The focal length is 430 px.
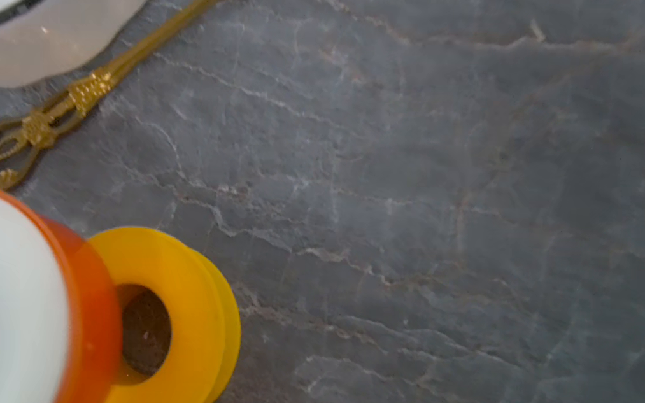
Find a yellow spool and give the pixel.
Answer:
(163, 338)

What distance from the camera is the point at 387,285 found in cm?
14.0

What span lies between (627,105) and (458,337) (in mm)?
86

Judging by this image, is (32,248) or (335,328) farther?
(335,328)

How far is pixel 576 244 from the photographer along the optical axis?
14.5 centimetres

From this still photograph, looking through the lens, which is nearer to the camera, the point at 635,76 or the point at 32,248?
the point at 32,248

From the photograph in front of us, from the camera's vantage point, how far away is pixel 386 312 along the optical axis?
0.138 meters

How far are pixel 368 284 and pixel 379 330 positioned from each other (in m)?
0.014

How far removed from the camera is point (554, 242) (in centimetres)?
14.5

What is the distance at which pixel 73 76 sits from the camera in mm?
154

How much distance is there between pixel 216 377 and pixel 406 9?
0.130 m

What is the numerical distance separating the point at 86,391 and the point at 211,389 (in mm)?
32

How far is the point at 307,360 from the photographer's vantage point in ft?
0.437

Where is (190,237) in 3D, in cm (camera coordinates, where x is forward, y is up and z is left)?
(14.2, -1.2, 4.6)

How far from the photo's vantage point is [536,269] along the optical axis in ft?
0.468

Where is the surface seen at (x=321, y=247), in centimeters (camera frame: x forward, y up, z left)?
(14.2, -1.5, 0.1)

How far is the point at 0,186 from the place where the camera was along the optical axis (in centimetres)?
14.1

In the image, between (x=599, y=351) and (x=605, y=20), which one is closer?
(x=599, y=351)
